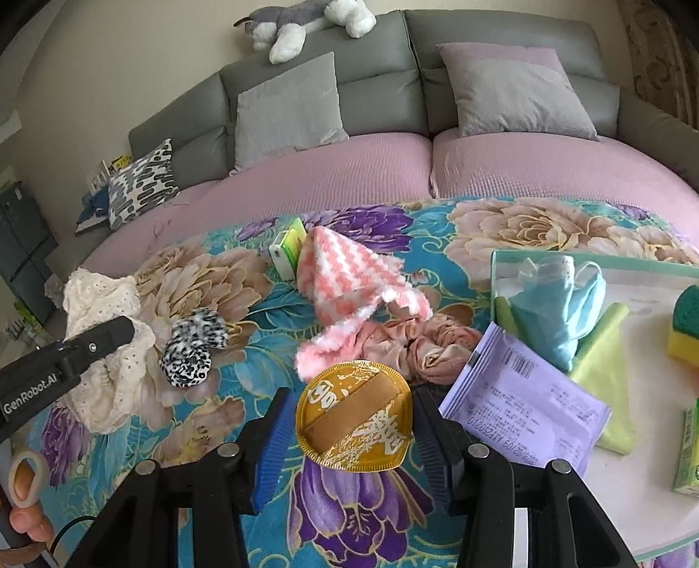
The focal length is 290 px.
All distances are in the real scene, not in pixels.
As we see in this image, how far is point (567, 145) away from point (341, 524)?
30.32 inches

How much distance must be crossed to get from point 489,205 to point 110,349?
16.51 inches

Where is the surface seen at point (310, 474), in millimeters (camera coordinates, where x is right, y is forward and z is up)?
(-27, 163, -126)

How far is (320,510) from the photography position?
14.2 centimetres

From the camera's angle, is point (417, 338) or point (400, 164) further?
point (400, 164)

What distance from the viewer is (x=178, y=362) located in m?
0.239

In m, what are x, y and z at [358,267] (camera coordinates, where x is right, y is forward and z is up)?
(0.008, 0.273, 0.015)

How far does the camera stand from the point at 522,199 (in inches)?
13.77

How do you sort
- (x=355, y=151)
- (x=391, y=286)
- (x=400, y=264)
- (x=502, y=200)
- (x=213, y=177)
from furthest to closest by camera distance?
1. (x=213, y=177)
2. (x=355, y=151)
3. (x=502, y=200)
4. (x=400, y=264)
5. (x=391, y=286)

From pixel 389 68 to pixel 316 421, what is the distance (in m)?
1.090

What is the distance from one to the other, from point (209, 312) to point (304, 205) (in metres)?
0.306

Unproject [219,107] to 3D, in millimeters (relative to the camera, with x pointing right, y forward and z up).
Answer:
(-573, 1050, 818)

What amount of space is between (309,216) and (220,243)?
16.2cm

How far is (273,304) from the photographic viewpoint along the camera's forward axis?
11.91 inches

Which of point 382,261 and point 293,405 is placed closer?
point 293,405

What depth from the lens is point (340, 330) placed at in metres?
0.186

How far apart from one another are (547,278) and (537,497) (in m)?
0.125

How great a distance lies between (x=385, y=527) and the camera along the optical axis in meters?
0.125

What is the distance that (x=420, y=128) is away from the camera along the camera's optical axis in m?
0.853

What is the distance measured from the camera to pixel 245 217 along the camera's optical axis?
53.9 cm

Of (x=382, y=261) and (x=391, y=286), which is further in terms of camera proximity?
(x=382, y=261)

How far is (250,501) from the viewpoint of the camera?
0.057 meters

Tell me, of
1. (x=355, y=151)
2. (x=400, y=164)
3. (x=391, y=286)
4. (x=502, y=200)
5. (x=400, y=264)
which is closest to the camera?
(x=391, y=286)
